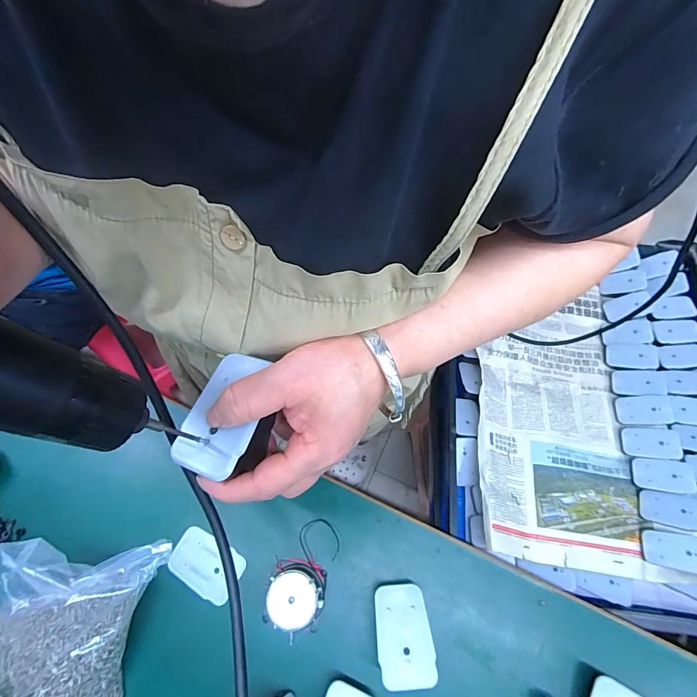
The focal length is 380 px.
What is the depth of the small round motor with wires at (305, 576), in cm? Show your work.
Endpoints: (325, 519), (289, 644)
Real size ≈ 11.9 cm
Size in the image = sqrt((325 - 289)^2 + (644 - 519)^2) = 130 px
Depth = focal length * real size / size in the image = 380 * 11.9 / 130 = 34.8 cm
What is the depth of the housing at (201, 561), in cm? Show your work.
Endpoints: (179, 539), (241, 577)
Real size ≈ 7.0 cm
Size in the image = sqrt((241 - 179)^2 + (577 - 539)^2) = 73 px
Depth = focal length * real size / size in the image = 380 * 7.0 / 73 = 36.4 cm
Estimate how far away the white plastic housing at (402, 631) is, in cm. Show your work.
Endpoints: (399, 583), (410, 691)
Real size ≈ 9.3 cm
Size in the image = sqrt((410 - 399)^2 + (691 - 583)^2) = 109 px
Depth = focal length * real size / size in the image = 380 * 9.3 / 109 = 32.4 cm
